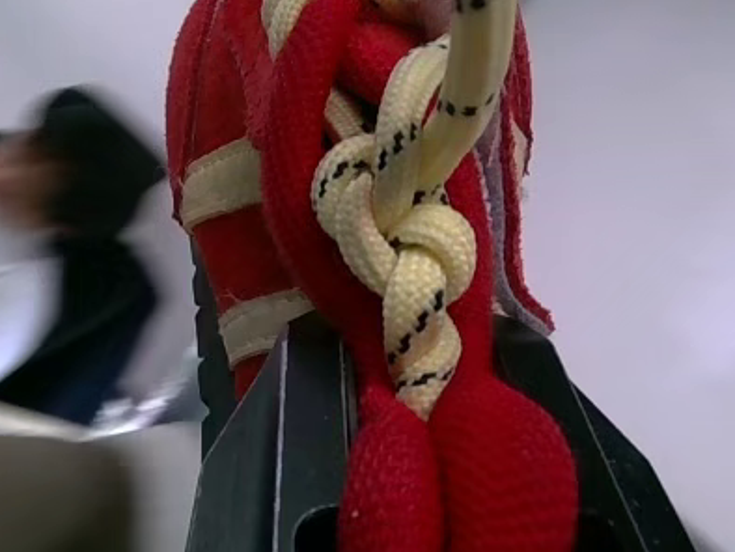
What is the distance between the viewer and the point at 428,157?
0.069 meters

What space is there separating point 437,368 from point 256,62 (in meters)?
0.044

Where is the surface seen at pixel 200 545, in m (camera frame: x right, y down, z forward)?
(-0.014, 0.022, 0.058)

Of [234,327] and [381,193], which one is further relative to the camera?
[234,327]

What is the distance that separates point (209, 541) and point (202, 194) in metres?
0.059

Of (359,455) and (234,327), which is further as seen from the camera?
(234,327)

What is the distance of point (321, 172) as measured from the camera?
0.236 ft

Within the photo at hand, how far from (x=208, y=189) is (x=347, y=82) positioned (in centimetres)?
3.5

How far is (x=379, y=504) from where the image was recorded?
0.058 metres

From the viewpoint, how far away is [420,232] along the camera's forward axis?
6.9cm

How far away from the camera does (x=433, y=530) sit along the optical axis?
5.8 centimetres

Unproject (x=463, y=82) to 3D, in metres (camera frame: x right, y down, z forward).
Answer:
(0.008, -0.016, 0.063)

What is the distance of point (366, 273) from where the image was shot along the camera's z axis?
0.069 metres

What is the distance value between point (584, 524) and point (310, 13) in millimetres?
57

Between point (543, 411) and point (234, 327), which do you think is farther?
point (234, 327)

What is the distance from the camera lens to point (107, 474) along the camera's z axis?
0.238m

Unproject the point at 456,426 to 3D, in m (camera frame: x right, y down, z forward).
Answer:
(0.008, 0.013, 0.064)

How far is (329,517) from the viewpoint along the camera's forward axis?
0.195 feet

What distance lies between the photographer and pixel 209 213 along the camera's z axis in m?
0.104

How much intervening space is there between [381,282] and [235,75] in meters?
0.046
